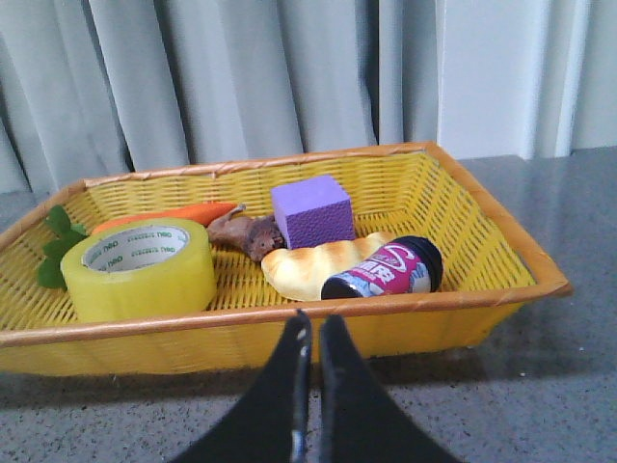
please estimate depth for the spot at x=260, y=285 40.4 centimeters
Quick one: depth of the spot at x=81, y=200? 49.9 centimeters
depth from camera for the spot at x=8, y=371 33.9 centimeters
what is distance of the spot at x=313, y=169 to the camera 50.0 centimeters
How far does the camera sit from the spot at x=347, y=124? 65.5 centimeters
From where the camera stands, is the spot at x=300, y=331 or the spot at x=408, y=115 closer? The spot at x=300, y=331
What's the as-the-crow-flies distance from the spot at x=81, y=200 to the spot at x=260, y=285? 23.3 centimeters
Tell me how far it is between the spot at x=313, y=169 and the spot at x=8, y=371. 31.6 centimeters
